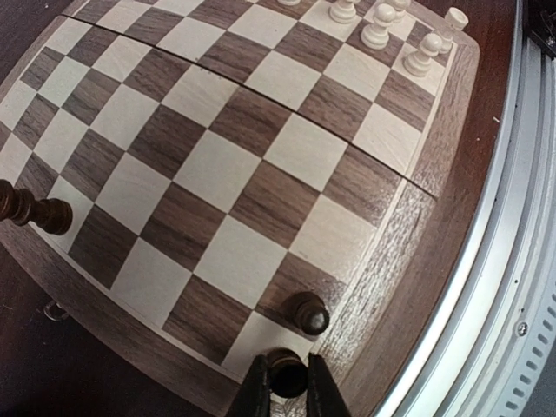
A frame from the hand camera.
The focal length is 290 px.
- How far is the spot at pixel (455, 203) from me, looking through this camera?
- 6.4 in
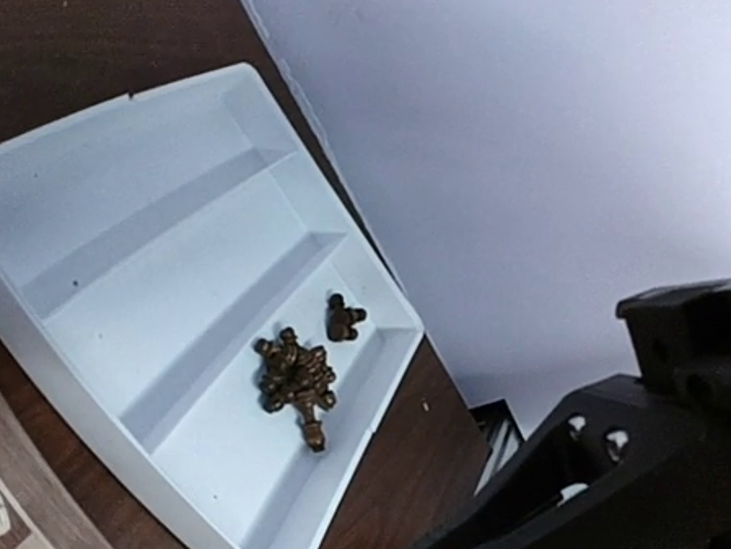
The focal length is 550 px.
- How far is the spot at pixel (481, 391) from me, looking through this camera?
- 24.5 in
